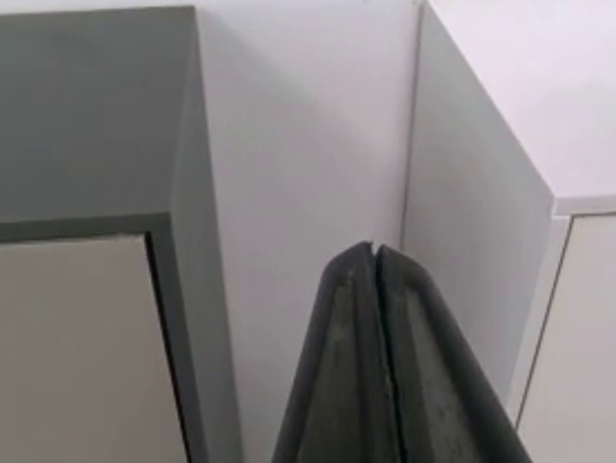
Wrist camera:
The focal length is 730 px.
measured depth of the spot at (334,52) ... 58 cm
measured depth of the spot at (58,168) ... 35 cm
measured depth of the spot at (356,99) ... 59 cm
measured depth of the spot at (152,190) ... 33 cm
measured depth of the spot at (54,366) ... 36 cm
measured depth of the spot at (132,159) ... 36 cm
